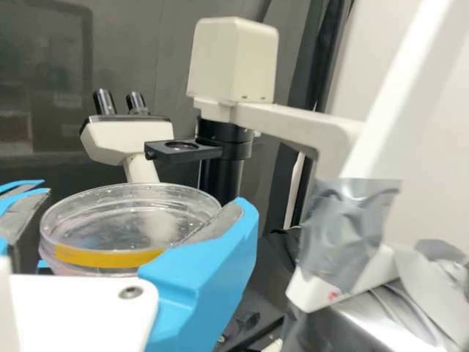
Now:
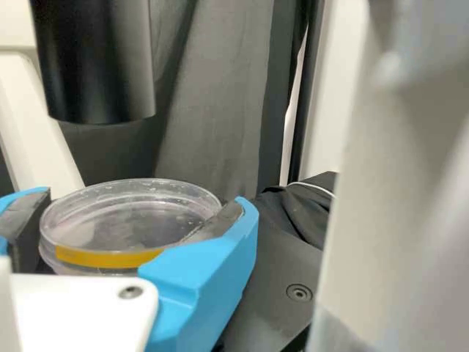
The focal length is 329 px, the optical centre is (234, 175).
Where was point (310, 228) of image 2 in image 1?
hidden
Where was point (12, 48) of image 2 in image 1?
[141, 151]
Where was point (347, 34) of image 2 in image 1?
[345, 115]
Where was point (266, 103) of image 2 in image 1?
[278, 158]
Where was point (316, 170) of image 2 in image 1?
hidden
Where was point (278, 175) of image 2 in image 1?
[283, 217]
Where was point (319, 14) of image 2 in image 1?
[324, 97]
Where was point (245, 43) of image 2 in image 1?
hidden
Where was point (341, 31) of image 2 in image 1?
[340, 112]
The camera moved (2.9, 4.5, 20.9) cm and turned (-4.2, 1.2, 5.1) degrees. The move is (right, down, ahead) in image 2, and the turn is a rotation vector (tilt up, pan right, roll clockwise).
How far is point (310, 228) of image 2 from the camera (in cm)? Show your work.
Match in image 1: hidden, so can't triangulate
Depth by eye ≈ 55.2 cm
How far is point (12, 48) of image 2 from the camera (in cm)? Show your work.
Match in image 1: (141, 151)
Lens distortion: small
Corrected for the turn = (141, 151) rotated by (4.2, -1.2, -5.1) degrees = (130, 135)
Shift in x = 130 - 12 = 118 px
Pixels from centre = 130 - 234 = -104 px
Depth = (focal length × move right - pixels from centre × move ahead) / shift = (329 × 2.9 - (-104) × 20.9) / 118 = (954.1 - (-2173.6)) / 118 = 3127.7 / 118 = 26.5 cm
